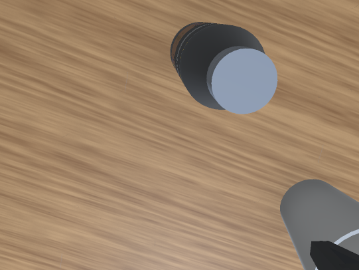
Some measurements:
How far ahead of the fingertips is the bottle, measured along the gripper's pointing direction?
I'd say 71 millimetres.
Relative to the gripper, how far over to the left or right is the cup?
127 millimetres to the right, approximately.
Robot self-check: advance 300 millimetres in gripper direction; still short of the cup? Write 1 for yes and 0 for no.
0
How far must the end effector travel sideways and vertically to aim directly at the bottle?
I'd say 34 millimetres to the right and 40 millimetres up.
